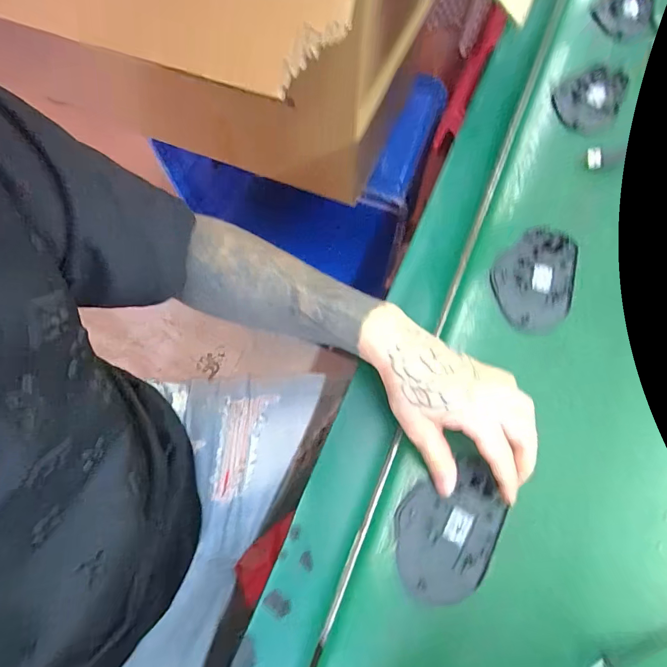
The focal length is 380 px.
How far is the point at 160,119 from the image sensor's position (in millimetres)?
698

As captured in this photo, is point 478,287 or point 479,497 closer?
point 479,497

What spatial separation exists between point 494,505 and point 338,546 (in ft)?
0.412

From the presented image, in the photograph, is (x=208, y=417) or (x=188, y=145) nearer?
(x=208, y=417)

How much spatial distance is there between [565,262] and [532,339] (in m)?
0.090

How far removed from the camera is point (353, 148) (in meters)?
0.600

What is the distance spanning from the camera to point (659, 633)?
27.3 cm

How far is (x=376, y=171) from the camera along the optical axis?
758 mm

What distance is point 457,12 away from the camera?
1127 mm

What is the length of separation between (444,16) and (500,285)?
3.838ft

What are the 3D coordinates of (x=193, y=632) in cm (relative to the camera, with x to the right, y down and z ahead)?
(-15.3, 32.6, 41.8)

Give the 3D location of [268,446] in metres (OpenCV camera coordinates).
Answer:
(-0.085, 0.147, 0.501)

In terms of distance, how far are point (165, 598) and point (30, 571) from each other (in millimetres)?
196

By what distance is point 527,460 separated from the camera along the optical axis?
29.0 centimetres

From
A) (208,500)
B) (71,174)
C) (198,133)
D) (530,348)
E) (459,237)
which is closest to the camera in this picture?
(71,174)

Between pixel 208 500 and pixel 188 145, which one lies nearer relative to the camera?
pixel 208 500

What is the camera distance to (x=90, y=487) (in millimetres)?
266

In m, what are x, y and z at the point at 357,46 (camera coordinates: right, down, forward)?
(0.030, -0.359, 0.479)

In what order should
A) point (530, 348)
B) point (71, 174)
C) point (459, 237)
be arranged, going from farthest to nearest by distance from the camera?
point (459, 237) → point (530, 348) → point (71, 174)

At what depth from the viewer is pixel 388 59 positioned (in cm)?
57.7

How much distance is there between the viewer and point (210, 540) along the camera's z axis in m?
0.438

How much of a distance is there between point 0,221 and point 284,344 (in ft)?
3.422

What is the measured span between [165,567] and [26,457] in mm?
258
